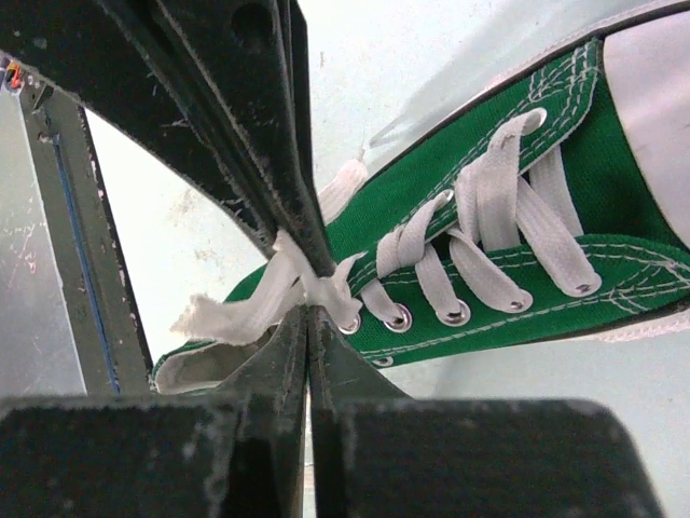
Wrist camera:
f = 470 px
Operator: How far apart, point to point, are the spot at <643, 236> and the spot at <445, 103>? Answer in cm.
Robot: 10.2 centimeters
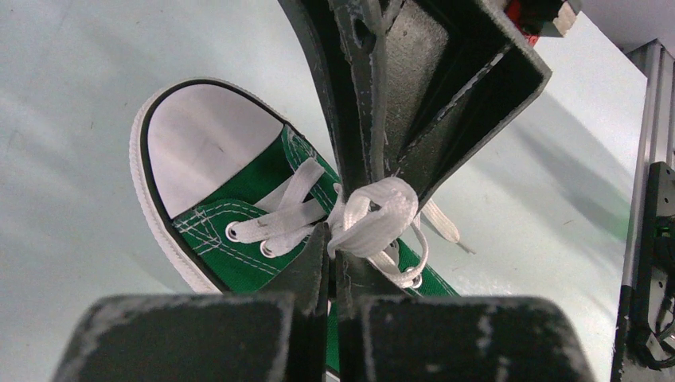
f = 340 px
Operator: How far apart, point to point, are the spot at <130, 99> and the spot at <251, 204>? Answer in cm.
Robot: 9.9 centimeters
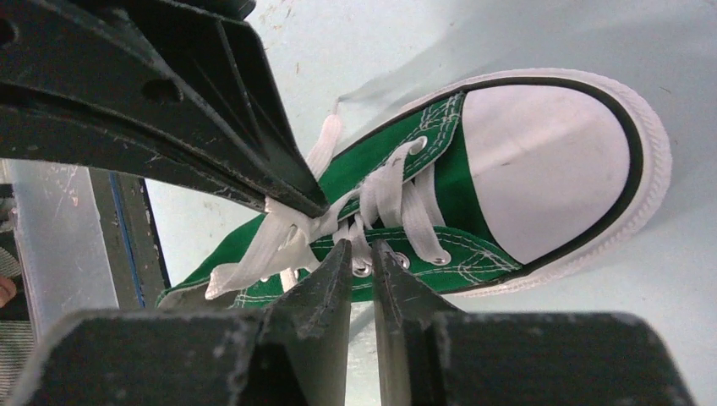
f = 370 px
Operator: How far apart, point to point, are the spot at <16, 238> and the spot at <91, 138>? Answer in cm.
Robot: 86.7 centimeters
